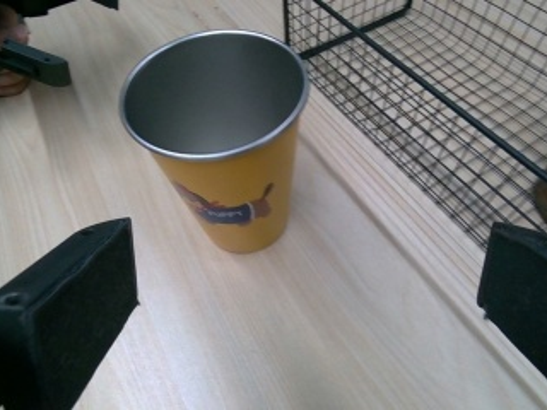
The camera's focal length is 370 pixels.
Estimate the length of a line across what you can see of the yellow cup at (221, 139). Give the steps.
Physical size ≈ 7.8 cm
Opposite edges: (170, 180), (305, 75)
Apparent size = √((305 − 170)² + (180 − 75)²) = 171 px
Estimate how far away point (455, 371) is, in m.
0.198
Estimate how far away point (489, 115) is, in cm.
29.5
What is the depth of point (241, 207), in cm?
18.8
